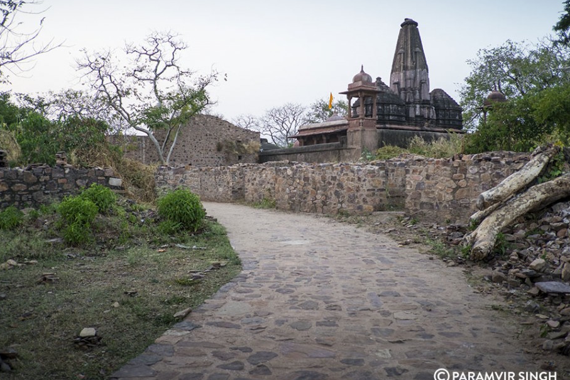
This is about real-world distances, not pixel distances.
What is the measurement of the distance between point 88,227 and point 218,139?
22.9 metres

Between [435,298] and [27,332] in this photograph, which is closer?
[27,332]

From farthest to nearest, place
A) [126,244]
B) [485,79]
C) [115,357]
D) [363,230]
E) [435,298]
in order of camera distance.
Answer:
1. [485,79]
2. [363,230]
3. [126,244]
4. [435,298]
5. [115,357]

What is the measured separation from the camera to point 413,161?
9942mm

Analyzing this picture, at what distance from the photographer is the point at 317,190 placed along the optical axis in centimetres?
1194

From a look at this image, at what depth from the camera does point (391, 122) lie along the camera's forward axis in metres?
21.4

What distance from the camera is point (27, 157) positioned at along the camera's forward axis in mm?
11233

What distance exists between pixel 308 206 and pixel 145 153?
17.6 metres

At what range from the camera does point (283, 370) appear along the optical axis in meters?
2.91

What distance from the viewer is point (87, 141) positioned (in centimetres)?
1274

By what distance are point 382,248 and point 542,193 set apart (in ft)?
7.76

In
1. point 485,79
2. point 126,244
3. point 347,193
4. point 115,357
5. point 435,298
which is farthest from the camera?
point 485,79

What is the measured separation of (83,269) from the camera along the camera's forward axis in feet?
18.3

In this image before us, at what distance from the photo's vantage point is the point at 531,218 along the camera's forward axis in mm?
6735

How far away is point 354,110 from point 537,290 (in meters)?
18.6

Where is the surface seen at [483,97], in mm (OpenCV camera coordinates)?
(13935, -6480, 32842)

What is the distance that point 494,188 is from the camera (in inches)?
276

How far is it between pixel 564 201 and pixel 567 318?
11.3ft

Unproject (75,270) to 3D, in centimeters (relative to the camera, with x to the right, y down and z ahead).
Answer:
(-246, 95, 549)

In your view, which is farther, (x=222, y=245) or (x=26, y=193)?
(x=26, y=193)

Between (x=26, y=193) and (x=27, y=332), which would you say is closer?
(x=27, y=332)

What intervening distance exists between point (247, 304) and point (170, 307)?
2.23ft

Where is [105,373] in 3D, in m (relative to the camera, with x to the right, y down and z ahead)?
(-1.11, 1.13, 2.88)
